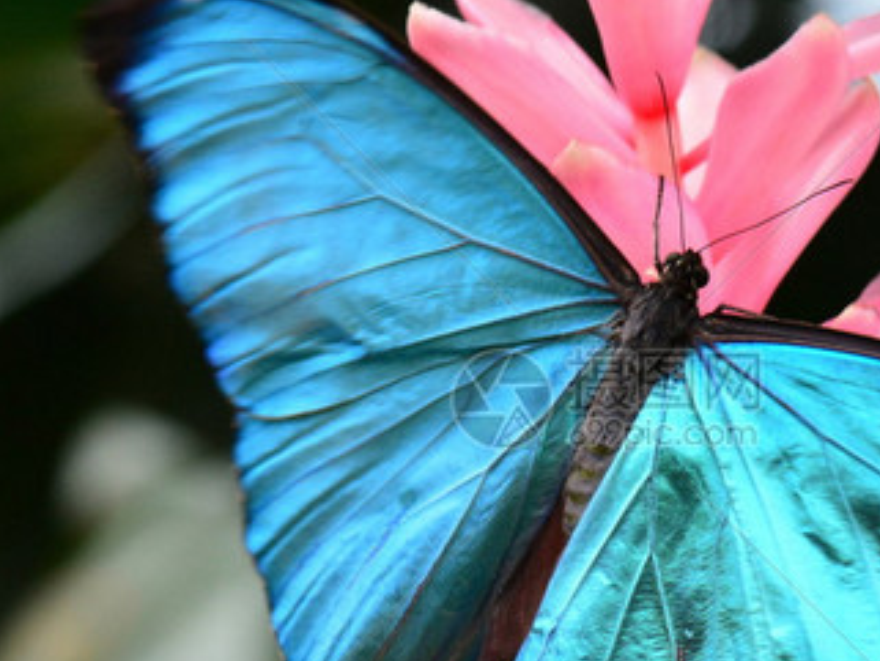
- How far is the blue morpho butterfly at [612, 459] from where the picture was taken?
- Approx. 21 cm.
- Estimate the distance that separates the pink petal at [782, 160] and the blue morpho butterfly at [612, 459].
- Approx. 3 cm.
